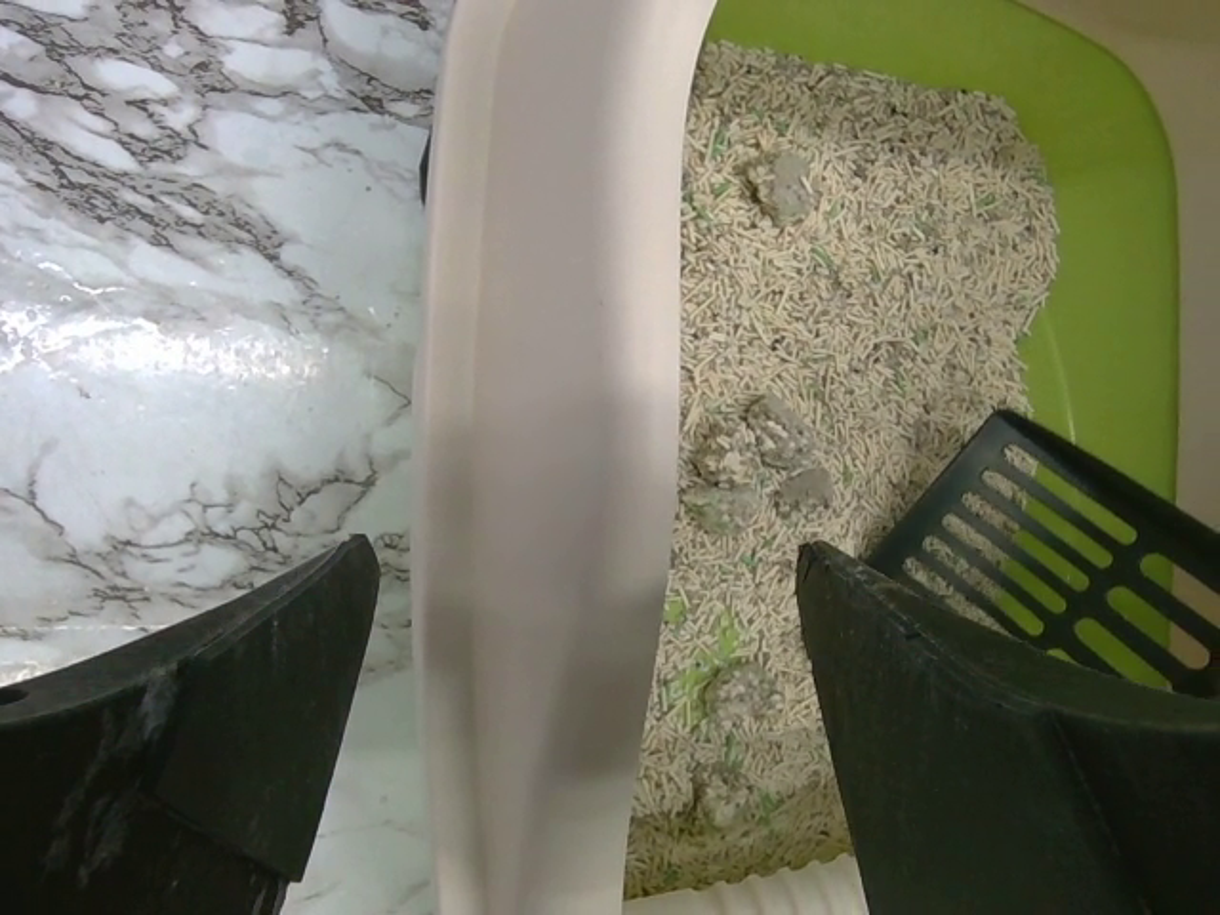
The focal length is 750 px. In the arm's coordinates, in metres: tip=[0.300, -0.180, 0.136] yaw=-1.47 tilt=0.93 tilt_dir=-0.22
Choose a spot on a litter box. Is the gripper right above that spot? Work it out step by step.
Litter box: pixel (548, 357)
Going straight down, the gripper lands at: (583, 560)
Offset right in the picture ≈ -0.006 m
Offset up in the picture ≈ 0.040 m
Picture right, in the arm's axes = (cos(yaw), sin(yaw)) = (cos(-1.47), sin(-1.47)) = (0.101, -0.995)
Picture up, in the arm's axes = (-sin(yaw), cos(yaw)) = (0.995, 0.101)
Move = offset right × picture right + offset up × picture up = -0.006 × (0.101, -0.995) + 0.040 × (0.995, 0.101) = (0.039, 0.010) m
New position = tip + move = (0.300, -0.180) + (0.039, 0.010) = (0.339, -0.170) m
Length of the move = √(0.039² + 0.010²) = 0.040 m
Lined up (within 0.02 m)? 0.040 ≥ 0.02, so no
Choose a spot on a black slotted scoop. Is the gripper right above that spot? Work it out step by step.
Black slotted scoop: pixel (1032, 534)
Going straight down, the gripper lands at: (583, 560)
Offset right in the picture ≈ 0.194 m
Offset up in the picture ≈ -0.009 m (measured in the arm's xy plane; from this camera angle, the point appears above the landing spot)
Picture right, in the arm's axes = (cos(yaw), sin(yaw)) = (cos(-1.47), sin(-1.47)) = (0.101, -0.995)
Picture up, in the arm's axes = (-sin(yaw), cos(yaw)) = (0.995, 0.101)
Move = offset right × picture right + offset up × picture up = 0.194 × (0.101, -0.995) + (-0.009) × (0.995, 0.101) = (0.011, -0.194) m
New position = tip + move = (0.300, -0.180) + (0.011, -0.194) = (0.311, -0.374) m
Length of the move = √(0.011² + (-0.194)²) = 0.194 m
Lined up (within 0.02 m)? 0.194 ≥ 0.02, so no
